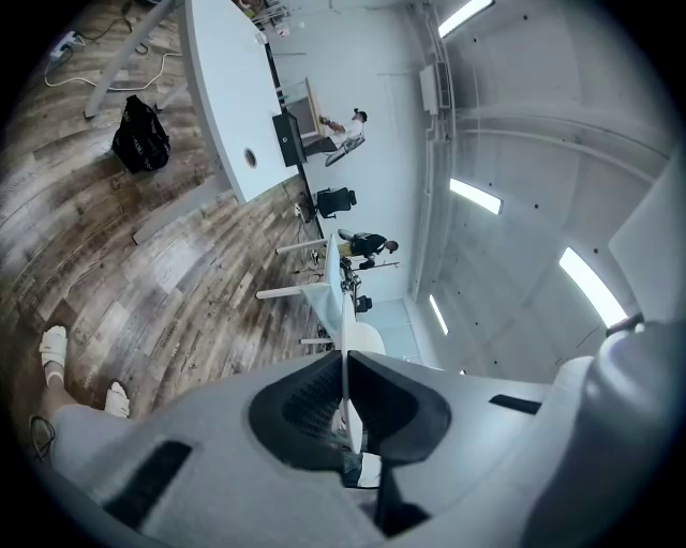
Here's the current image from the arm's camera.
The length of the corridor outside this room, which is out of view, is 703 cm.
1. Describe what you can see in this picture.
A sideways fisheye view shows a large room with a wood-look floor, white tables, office chairs, a couple of people in the background and bright ceiling lights, with a grey and black gripper in the foreground.
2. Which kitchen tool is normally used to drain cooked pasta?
A colander
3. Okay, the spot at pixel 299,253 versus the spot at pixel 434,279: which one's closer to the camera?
the spot at pixel 299,253
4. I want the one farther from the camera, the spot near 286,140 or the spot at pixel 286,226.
the spot at pixel 286,226
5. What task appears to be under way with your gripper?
No clear task is visible; the gripper doesn't appear to be handling any object.
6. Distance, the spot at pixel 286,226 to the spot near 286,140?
1.81 m
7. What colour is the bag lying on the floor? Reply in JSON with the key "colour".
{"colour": "black"}
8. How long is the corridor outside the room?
703 cm
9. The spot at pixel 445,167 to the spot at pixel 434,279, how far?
2.67 m
